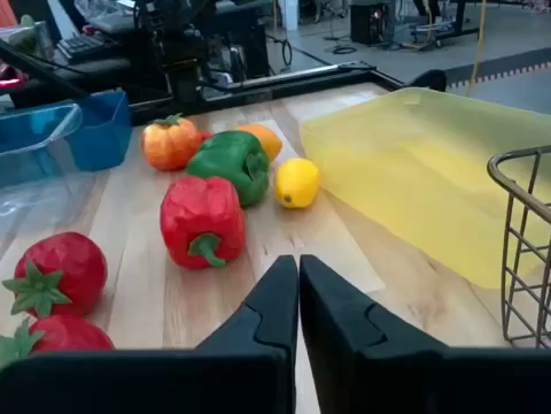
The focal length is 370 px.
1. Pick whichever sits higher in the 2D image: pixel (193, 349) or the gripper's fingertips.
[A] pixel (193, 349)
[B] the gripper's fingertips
B
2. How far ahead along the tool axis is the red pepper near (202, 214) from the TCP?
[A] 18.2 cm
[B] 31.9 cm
A
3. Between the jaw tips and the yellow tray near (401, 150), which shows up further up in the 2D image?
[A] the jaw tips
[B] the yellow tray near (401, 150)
B
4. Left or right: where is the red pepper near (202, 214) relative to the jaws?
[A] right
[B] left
B
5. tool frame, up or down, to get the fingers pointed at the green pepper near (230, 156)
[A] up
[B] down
B
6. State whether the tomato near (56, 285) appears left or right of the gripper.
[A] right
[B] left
B
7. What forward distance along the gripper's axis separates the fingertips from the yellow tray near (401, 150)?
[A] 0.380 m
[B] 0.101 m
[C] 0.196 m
A
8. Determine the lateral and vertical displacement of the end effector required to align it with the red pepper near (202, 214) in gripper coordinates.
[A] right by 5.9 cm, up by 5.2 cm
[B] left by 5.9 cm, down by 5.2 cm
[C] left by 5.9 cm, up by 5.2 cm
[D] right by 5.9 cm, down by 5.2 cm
B
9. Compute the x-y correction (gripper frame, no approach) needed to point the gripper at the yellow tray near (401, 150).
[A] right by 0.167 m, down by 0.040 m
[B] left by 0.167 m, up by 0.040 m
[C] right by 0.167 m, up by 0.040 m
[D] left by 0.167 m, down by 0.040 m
A
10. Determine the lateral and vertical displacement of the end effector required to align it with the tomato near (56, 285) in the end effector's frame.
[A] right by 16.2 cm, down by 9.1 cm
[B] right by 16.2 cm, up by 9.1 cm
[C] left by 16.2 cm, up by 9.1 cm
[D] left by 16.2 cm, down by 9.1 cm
D
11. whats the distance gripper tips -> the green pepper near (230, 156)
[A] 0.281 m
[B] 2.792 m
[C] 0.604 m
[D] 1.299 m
A
